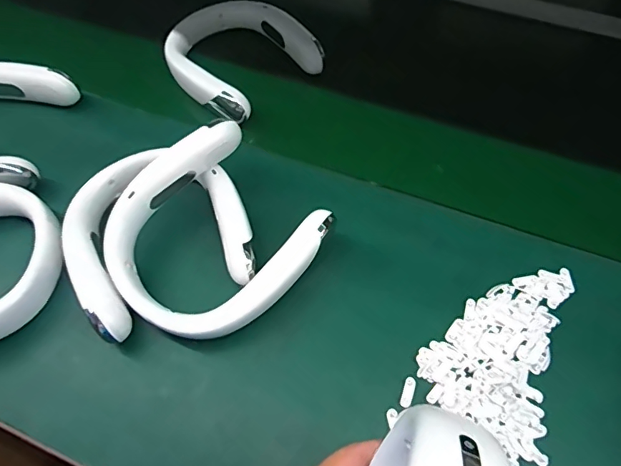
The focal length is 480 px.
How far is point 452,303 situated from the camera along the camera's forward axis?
49.9cm

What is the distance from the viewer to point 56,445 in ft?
1.503

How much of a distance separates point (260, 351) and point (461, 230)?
0.882 feet

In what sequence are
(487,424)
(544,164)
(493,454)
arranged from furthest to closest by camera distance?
1. (544,164)
2. (487,424)
3. (493,454)

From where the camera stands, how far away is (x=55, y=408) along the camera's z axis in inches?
18.51

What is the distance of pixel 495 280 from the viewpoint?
0.506m

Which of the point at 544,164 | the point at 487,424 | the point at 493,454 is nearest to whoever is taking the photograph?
the point at 493,454

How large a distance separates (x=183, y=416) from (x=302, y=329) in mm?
138

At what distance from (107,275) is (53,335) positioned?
0.286 feet

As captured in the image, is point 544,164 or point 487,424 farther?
point 544,164

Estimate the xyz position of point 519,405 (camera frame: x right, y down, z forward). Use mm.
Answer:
(194, 159, 435)

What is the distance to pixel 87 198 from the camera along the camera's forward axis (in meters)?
0.541

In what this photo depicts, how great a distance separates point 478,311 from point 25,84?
63.5 cm

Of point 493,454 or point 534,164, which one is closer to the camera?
point 493,454

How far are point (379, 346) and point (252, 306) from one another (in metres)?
0.134

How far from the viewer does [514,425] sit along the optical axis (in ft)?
1.410

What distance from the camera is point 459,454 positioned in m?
0.199

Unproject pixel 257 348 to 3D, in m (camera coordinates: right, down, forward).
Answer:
(-0.052, 0.116, 0.480)

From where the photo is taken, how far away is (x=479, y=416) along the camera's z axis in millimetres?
434

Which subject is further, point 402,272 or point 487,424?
point 402,272

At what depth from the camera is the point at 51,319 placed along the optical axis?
1.682 ft

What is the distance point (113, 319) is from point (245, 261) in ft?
0.453

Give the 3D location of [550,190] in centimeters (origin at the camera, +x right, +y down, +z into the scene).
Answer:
(31.7, -5.6, 61.5)
